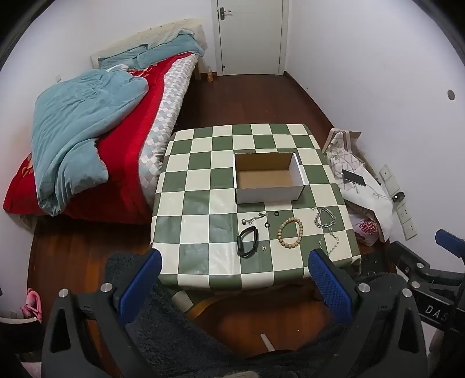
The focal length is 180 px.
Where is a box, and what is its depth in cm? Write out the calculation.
Position in the image: (267, 176)
Edges: (267, 152), (270, 202)
Apparent span = √((270 − 267)² + (202 − 152)²) = 50 px
Physical span ≈ 14.3 cm
Depth = focal length × physical span / apparent span = 180 × 14.3 / 50 = 51.5 cm
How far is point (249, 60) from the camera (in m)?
1.884
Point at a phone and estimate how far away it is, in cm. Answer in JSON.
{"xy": [349, 176], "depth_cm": 82.3}
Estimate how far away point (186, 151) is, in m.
0.606
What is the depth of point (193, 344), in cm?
26.1
